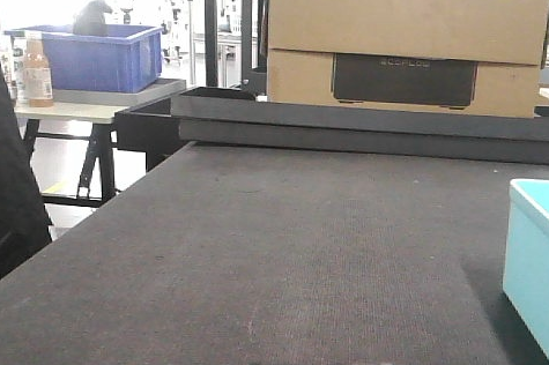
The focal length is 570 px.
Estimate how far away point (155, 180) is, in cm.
78.8
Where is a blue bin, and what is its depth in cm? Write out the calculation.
Pixel: (121, 61)
Edges: (85, 36), (85, 89)
Size in pixels = 89 - 36 = 53 px
Real size ≈ 13.0 cm
Depth = focal length · real size / size in pixels = 570 · 13.0 / 53 = 139.8 cm
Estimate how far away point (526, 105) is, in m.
0.963
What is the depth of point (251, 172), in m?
0.848
